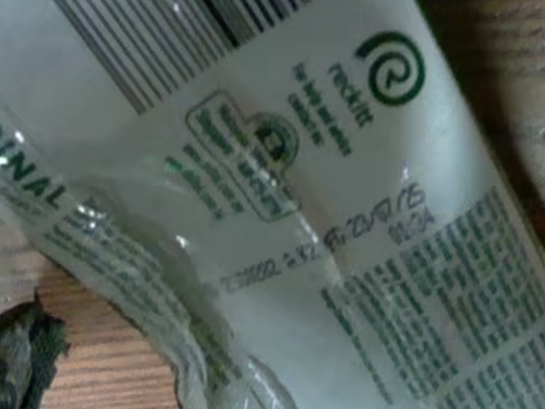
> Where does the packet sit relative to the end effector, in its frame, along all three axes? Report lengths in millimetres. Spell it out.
Left by ten millimetres, up by fifty-four millimetres, back by twenty-four millimetres
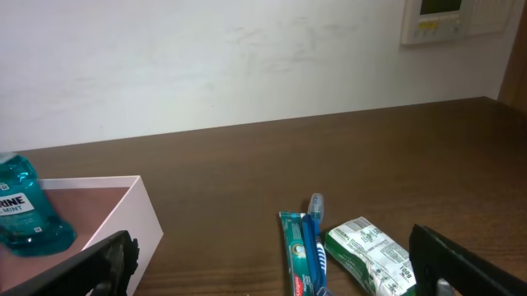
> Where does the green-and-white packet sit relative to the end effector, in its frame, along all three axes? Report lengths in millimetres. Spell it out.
Right by one hundred three millimetres, down by one hundred twenty-four millimetres, forward by one hundred nine millimetres
